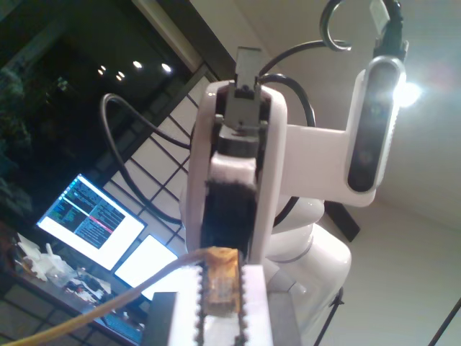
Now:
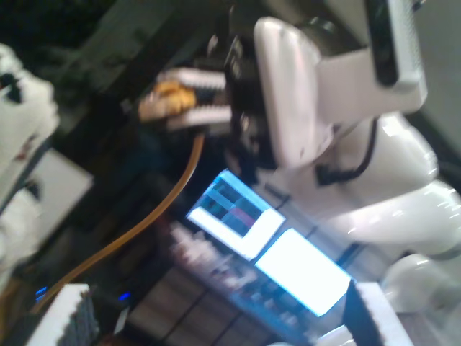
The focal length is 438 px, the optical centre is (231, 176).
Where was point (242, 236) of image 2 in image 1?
[99, 245]
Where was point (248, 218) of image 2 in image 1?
[105, 226]
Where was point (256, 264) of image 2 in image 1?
[115, 274]
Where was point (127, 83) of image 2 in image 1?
out of view
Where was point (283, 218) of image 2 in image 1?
[143, 225]
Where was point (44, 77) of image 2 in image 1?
out of view
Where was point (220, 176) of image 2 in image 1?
[73, 183]
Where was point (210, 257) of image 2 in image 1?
[62, 271]
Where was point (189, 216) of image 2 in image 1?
[37, 227]
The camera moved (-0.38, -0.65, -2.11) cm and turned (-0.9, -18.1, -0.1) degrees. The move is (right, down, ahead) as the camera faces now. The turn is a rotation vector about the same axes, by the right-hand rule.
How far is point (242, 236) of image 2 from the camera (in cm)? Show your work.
Same point in image 1: (99, 245)
Lens distortion: small
Without the rotation = (99, 245) rotated by (0.9, 18.1, 0.1) degrees = (241, 235)
Shift in x = 241 - 242 = -1 px, too small to triangulate
Depth by eye: about 281.0 cm
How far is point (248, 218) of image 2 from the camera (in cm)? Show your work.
Same point in image 1: (105, 226)
Lens distortion: small
Without the rotation = (105, 226) rotated by (0.9, 18.1, 0.1) degrees = (247, 217)
Shift in x = 247 - 248 = -1 px, too small to triangulate
Depth by eye: about 279.5 cm
